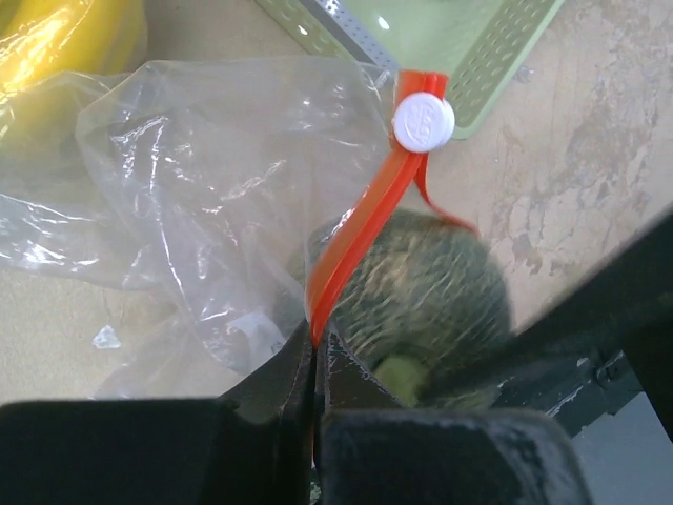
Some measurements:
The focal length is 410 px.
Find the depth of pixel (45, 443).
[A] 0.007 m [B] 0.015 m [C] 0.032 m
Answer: C
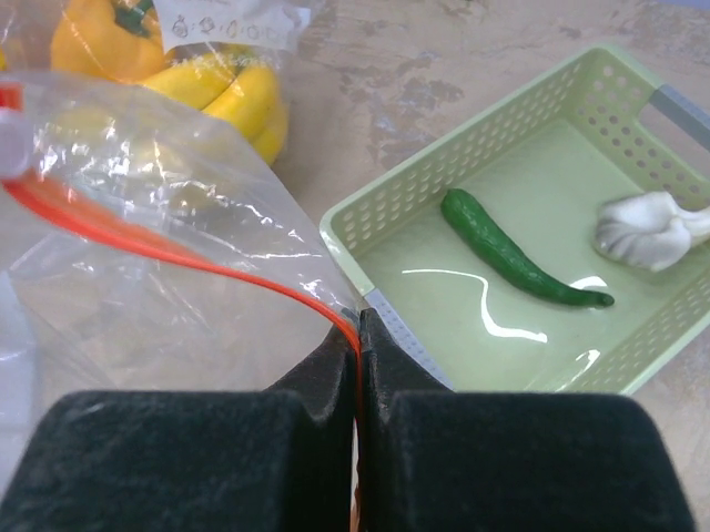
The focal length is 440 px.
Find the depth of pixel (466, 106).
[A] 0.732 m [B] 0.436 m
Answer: B
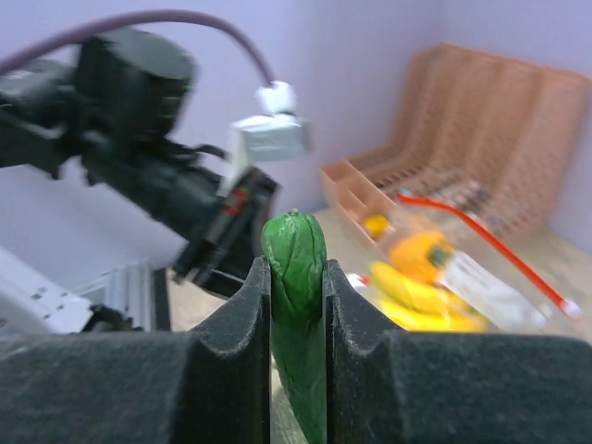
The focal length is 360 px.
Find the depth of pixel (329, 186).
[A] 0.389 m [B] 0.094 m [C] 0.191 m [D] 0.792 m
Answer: D
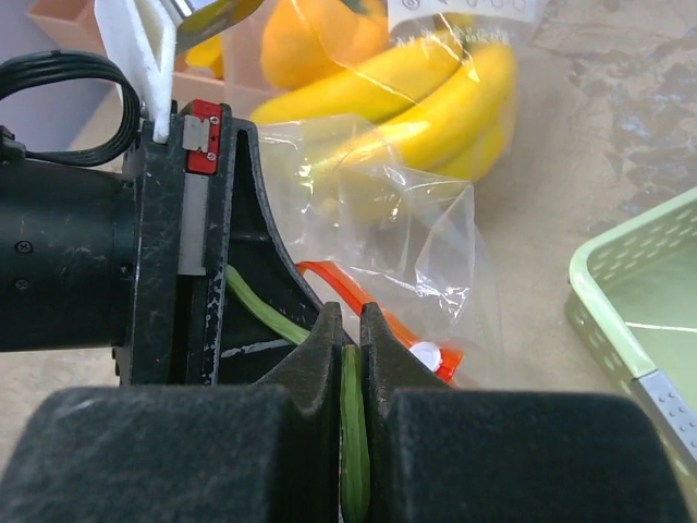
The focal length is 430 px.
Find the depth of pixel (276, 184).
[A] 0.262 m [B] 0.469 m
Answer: A
